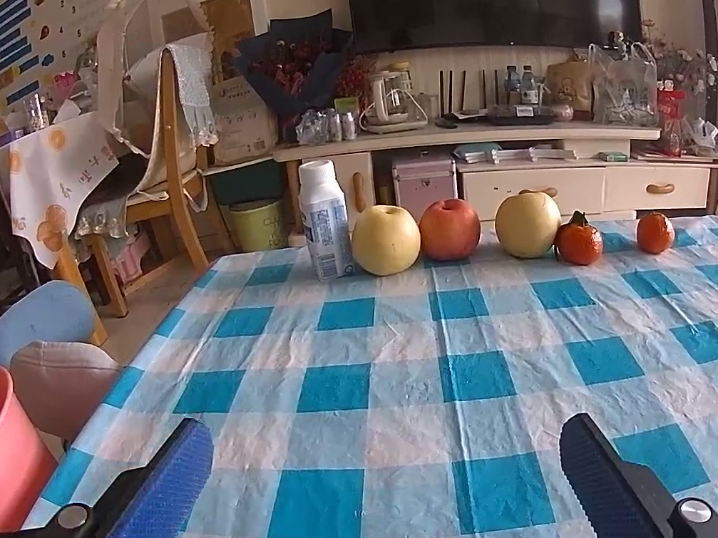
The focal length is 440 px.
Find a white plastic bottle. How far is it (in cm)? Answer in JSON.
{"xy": [324, 228], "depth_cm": 48.2}
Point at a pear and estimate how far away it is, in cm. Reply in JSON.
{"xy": [527, 226], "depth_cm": 48.0}
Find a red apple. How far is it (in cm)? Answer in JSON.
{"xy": [450, 228], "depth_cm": 49.4}
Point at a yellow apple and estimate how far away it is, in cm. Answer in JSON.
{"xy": [386, 241], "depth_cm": 47.5}
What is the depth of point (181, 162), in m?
1.351
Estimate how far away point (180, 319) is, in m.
0.461
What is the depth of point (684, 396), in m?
0.276
